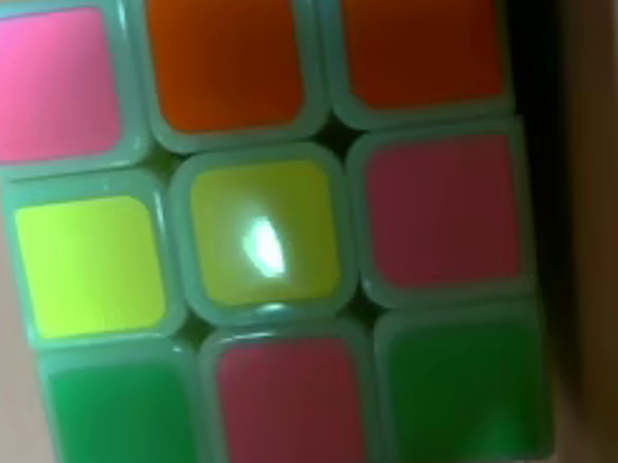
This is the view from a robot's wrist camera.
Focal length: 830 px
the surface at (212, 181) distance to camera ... 84 mm
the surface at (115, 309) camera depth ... 88 mm
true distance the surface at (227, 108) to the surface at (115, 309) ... 24 mm
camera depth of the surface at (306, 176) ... 83 mm
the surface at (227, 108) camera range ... 83 mm
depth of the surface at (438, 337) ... 83 mm
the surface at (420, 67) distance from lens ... 80 mm
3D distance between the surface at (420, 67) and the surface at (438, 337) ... 27 mm
